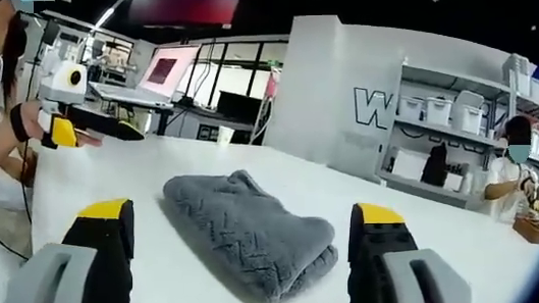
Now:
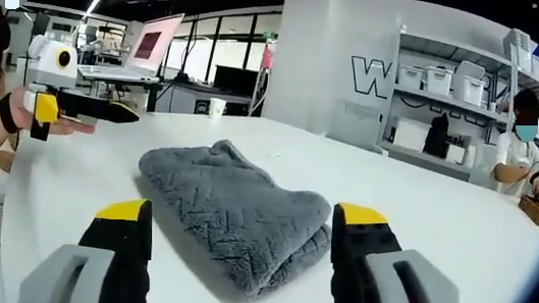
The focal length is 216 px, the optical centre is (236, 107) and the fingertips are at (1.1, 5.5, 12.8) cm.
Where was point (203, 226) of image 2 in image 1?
[234, 244]
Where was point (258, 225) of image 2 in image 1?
[280, 244]
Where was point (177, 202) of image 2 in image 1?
[208, 225]
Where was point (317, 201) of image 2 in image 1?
[324, 225]
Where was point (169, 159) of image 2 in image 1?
[195, 186]
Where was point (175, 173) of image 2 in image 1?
[203, 200]
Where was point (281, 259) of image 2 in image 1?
[300, 270]
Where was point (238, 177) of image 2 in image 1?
[257, 204]
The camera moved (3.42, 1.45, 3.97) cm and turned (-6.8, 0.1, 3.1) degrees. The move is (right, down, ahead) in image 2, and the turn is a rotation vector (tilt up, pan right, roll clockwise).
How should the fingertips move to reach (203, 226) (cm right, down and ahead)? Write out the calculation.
In image 1: (234, 244)
Lens distortion: too large to triangulate
Estimated depth ≈ 16.6 cm
Right of the camera ≈ -2.9 cm
Down from the camera ≈ 10.5 cm
Offset = (right, down, depth) − fingertips = (-2.9, 10.5, 16.6) − (1.1, 5.5, 12.8) = (-4.0, 5.0, 3.8) cm
Is that point where the fingertips would close? no
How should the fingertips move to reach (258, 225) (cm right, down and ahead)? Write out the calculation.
In image 1: (280, 244)
Lens distortion: too large to triangulate
Estimated depth ≈ 17.1 cm
Right of the camera ≈ 1.9 cm
Down from the camera ≈ 10.6 cm
Offset = (right, down, depth) − fingertips = (1.9, 10.6, 17.1) − (1.1, 5.5, 12.8) = (0.8, 5.1, 4.3) cm
Is that point where the fingertips would close? no
